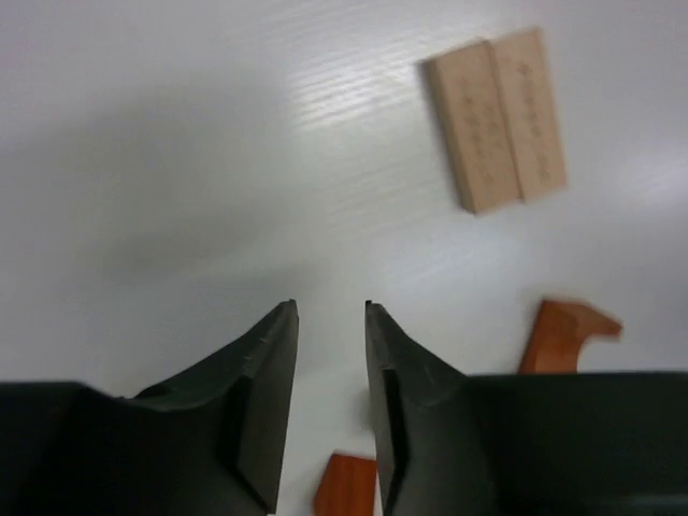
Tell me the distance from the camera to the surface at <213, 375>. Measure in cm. 8.3
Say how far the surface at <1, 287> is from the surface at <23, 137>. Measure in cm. 6.9
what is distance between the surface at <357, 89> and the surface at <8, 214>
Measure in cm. 16.4
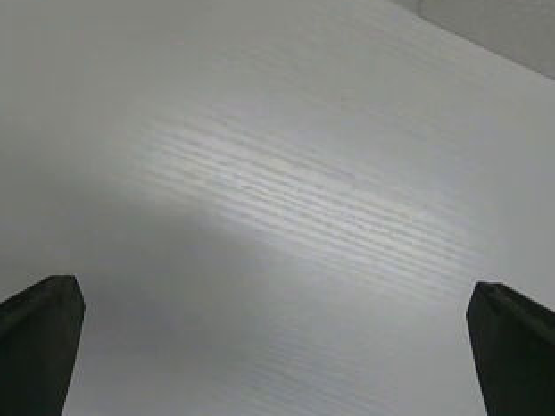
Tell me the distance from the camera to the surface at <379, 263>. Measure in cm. 38.0
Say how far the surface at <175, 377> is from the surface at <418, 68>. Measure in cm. 21.0
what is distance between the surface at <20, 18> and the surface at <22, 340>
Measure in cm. 28.2
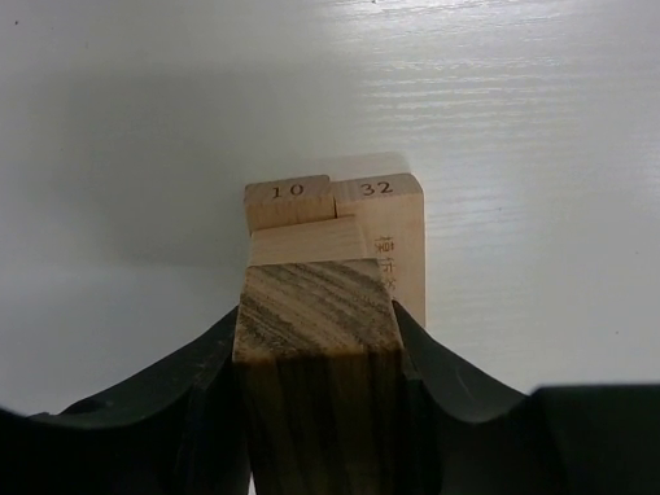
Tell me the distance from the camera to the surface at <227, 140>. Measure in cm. 14.2
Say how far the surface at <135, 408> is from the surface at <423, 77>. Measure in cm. 10.9
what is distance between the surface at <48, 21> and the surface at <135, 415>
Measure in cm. 10.6
